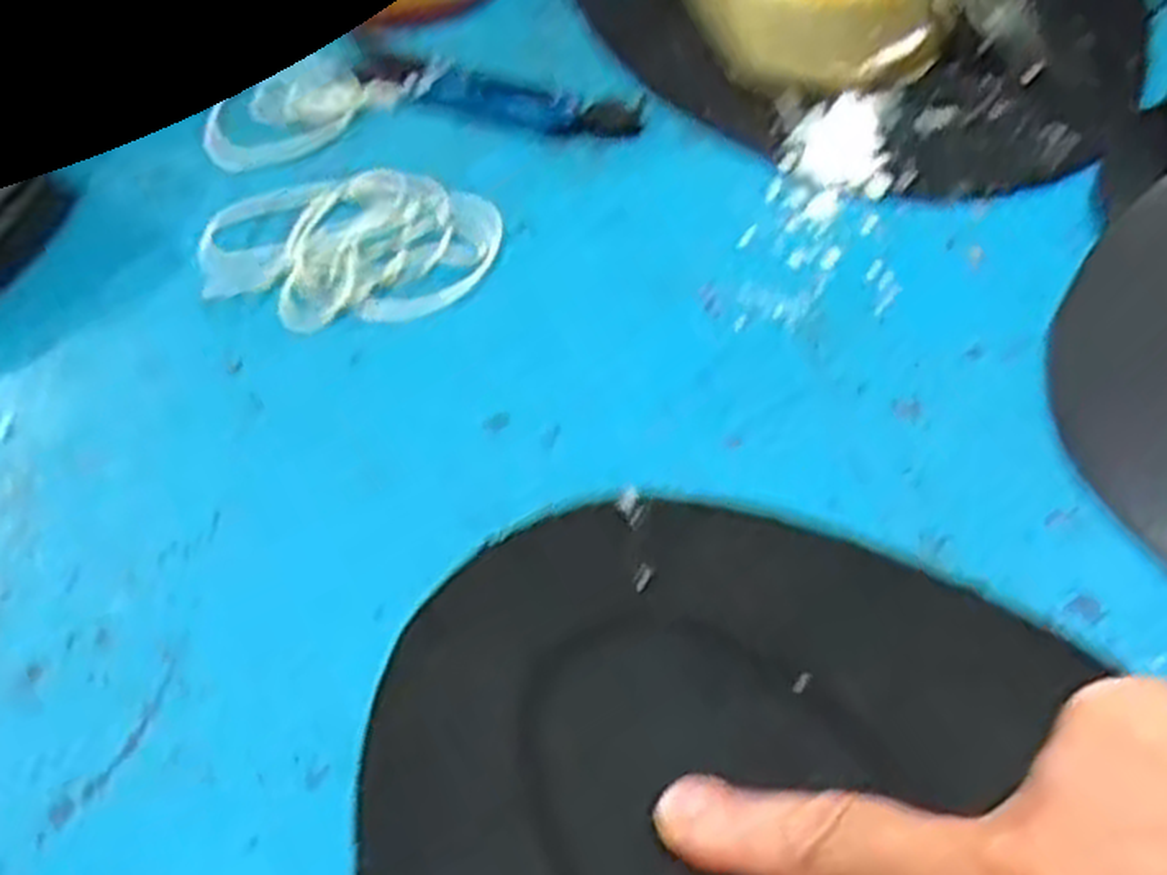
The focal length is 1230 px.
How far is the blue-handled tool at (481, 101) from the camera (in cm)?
42.6
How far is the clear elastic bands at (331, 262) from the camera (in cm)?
39.3
